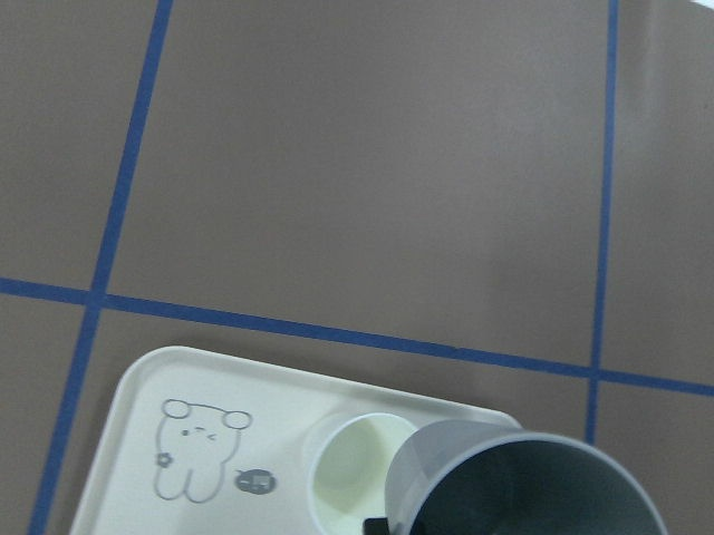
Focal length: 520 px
[request] What's the distance between the surface at (589, 158) and the surface at (235, 375)?
A) 17 cm
B) 166 cm
C) 37 cm
D) 78 cm
[reply] C
[request] distance from camera to the surface at (661, 312)?
A) 23 cm
B) 68 cm
C) 48 cm
D) 33 cm
[reply] C
[request] closest to cam between the surface at (127, 454) and the surface at (589, 158)?
A) the surface at (127, 454)
B) the surface at (589, 158)
[reply] A
[request] Need depth of the surface at (490, 46) from the camera.
A) 47 cm
B) 9 cm
C) 27 cm
D) 16 cm
[reply] A
[request] Tell me the distance from the camera to the surface at (235, 375).
A) 69 cm
B) 132 cm
C) 36 cm
[reply] C
[request] What is the distance between the camera and the surface at (329, 272)?
A) 17 cm
B) 26 cm
C) 60 cm
D) 39 cm
[reply] D
[request] what depth is the surface at (382, 168) at
A) 20 cm
B) 42 cm
[reply] B
[request] Can you estimate how far the surface at (490, 46) is from the surface at (661, 312)?
A) 20 cm
B) 60 cm
C) 42 cm
D) 29 cm
[reply] D
